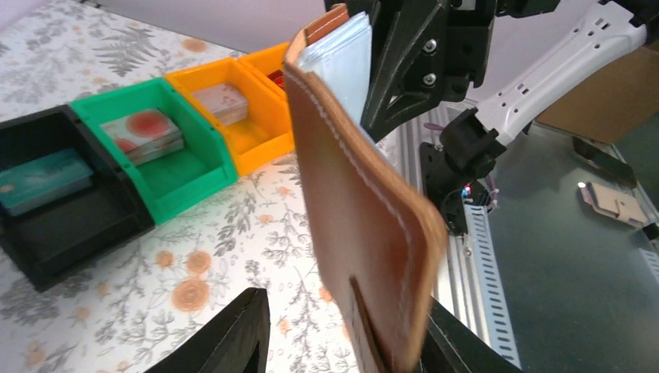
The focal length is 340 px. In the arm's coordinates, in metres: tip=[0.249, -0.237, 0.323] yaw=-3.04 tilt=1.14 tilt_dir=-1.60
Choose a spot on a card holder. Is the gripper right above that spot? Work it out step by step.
Card holder: pixel (376, 223)
Spot straight below the gripper: (337, 307)
Gap right in the picture: about -0.005 m (as if seen from straight overhead; perspective puts the point's pixel right of the landing spot)
Gap up in the picture: about 0.000 m
Picture right, in the arm's axes = (cos(yaw), sin(yaw)) = (cos(-3.04), sin(-3.04)) = (-0.995, -0.101)
Picture up, in the arm's axes = (-sin(yaw), cos(yaw)) = (0.101, -0.995)
Move = gap right * picture right + gap up * picture up = -0.005 * (-0.995, -0.101) + 0.000 * (0.101, -0.995) = (0.005, 0.001) m
Target = tip + move = (0.249, -0.237) + (0.005, 0.001) = (0.254, -0.236) m
Distance to move = sqrt(0.005^2 + 0.001^2) = 0.005 m
Lined up (within 0.02 m)? 0.005 < 0.02, so yes
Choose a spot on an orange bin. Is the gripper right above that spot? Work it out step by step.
Orange bin: pixel (268, 144)
Spot straight below the gripper: (337, 307)
Gap right in the picture: about -0.029 m
Gap up in the picture: about 0.328 m
Picture right, in the arm's axes = (cos(yaw), sin(yaw)) = (cos(-3.04), sin(-3.04)) = (-0.995, -0.101)
Picture up, in the arm's axes = (-sin(yaw), cos(yaw)) = (0.101, -0.995)
Move = gap right * picture right + gap up * picture up = -0.029 * (-0.995, -0.101) + 0.328 * (0.101, -0.995) = (0.062, -0.323) m
Target = tip + move = (0.249, -0.237) + (0.062, -0.323) = (0.311, -0.560) m
Distance to move = sqrt(0.062^2 + (-0.323)^2) = 0.329 m
Lined up (within 0.02 m)? 0.329 >= 0.02, so no
